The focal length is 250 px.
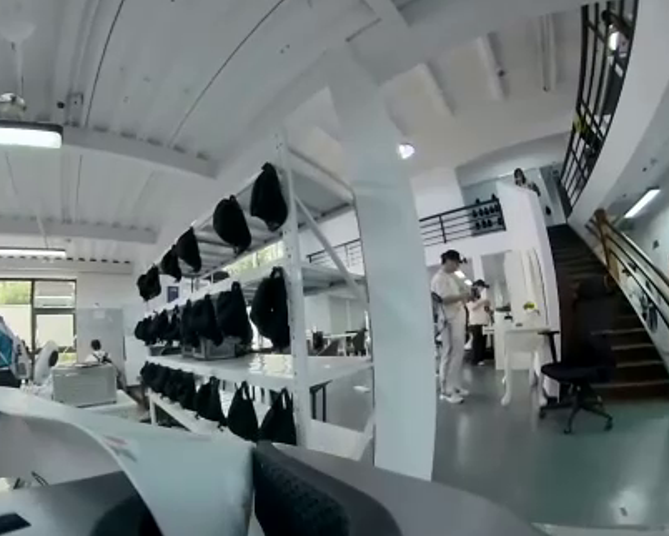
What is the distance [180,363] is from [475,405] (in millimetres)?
2785

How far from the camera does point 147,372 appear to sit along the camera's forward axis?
5.192 ft

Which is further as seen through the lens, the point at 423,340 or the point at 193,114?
the point at 193,114

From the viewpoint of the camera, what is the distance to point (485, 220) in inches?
261.91

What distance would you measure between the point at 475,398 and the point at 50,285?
6.637 meters

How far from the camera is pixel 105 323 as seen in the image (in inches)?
126.79

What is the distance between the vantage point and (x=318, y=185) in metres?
1.211

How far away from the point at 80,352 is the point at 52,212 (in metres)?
2.562

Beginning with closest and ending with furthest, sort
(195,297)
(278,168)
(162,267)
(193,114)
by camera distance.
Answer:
(278,168) < (195,297) < (162,267) < (193,114)

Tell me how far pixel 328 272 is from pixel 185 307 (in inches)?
32.89

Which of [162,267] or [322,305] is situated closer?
[162,267]

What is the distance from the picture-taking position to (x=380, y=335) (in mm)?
1111

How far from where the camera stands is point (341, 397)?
315.2cm

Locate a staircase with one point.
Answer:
[628, 335]

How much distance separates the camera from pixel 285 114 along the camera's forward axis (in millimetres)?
1665

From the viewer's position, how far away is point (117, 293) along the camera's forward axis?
3529 mm

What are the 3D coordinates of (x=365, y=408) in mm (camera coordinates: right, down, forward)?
(419, 1569, 2660)

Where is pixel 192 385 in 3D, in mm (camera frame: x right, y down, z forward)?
(-750, 627, 1110)
